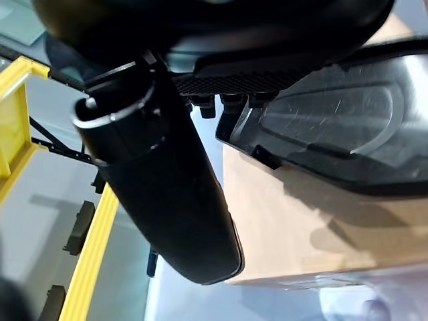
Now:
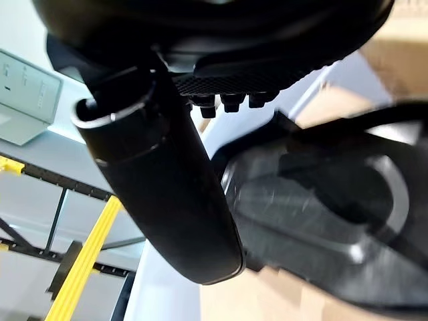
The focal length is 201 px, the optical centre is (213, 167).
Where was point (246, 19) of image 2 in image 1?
on the gripper
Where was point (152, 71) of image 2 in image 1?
on the gripper
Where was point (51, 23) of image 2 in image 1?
on the gripper
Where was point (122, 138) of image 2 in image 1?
on the gripper
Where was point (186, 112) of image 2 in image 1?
on the gripper
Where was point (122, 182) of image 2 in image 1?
on the gripper
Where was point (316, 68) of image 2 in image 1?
on the gripper
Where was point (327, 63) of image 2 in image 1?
on the gripper
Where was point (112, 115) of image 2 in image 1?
on the gripper
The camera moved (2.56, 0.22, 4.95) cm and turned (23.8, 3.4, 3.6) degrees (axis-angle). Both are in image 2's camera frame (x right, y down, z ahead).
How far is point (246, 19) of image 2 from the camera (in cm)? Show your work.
Match in image 1: it moves with the camera, so can't triangulate
Depth: about 4.2 cm
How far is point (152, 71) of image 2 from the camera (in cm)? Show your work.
Match in image 1: it moves with the camera, so can't triangulate
Depth: about 5.0 cm
